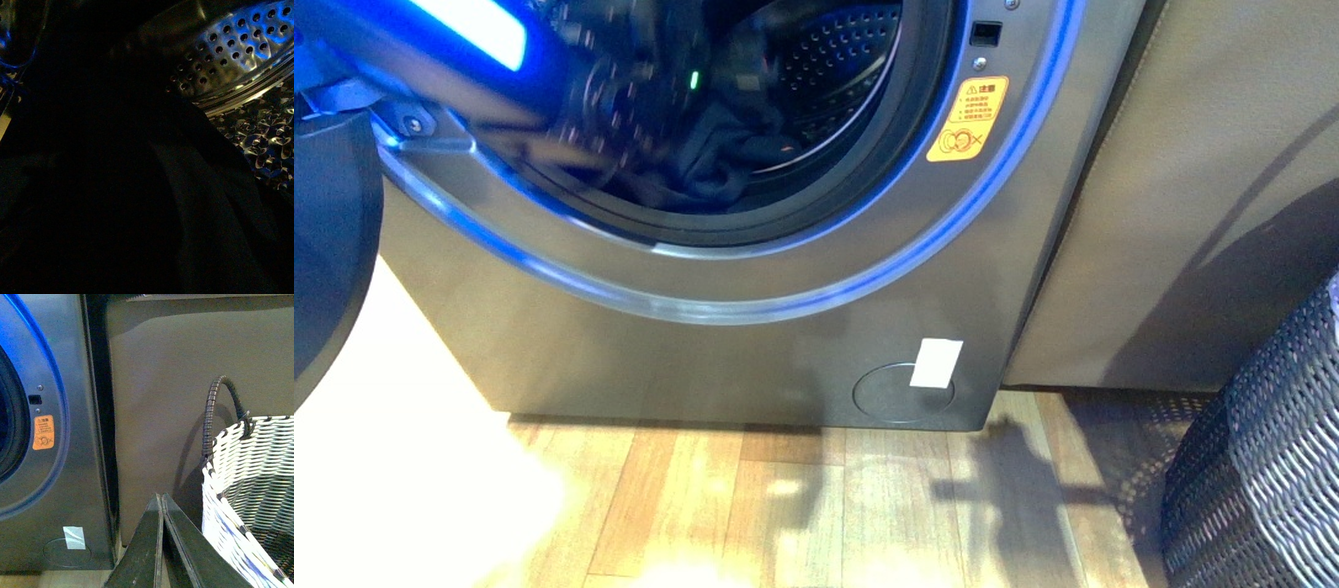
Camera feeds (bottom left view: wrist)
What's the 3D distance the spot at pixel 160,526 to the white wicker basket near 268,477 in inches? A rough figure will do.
18
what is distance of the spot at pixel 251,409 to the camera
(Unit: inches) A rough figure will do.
16
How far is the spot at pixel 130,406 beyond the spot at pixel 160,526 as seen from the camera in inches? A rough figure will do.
13
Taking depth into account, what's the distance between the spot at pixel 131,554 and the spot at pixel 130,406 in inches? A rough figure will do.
14
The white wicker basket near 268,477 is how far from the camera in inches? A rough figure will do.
18
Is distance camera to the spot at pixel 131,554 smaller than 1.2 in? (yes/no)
no
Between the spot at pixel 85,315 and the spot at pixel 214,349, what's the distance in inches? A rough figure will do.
7
